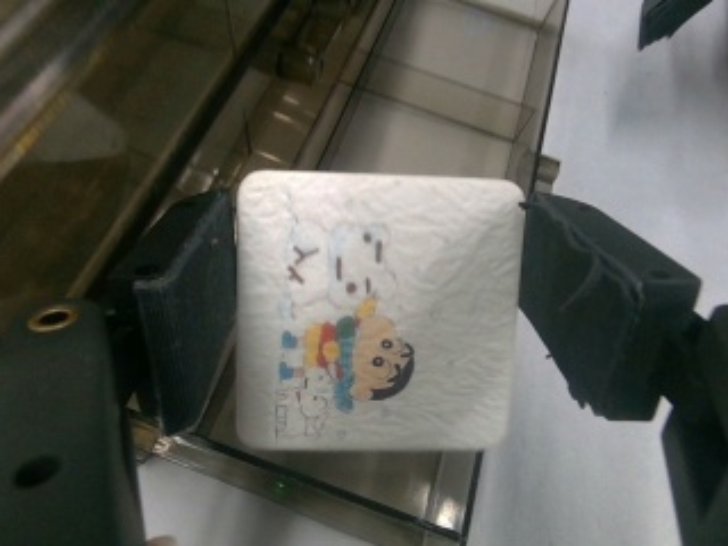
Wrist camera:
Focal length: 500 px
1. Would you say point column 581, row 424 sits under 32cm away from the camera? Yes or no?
Yes
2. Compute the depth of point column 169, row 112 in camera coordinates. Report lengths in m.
Approximately 0.089m.
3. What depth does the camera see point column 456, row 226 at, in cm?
Its depth is about 9.1cm.
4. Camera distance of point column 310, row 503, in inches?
5.2in.
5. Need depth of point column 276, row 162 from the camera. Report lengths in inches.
7.1in.
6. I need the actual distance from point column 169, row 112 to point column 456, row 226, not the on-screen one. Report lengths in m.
0.057m or so.
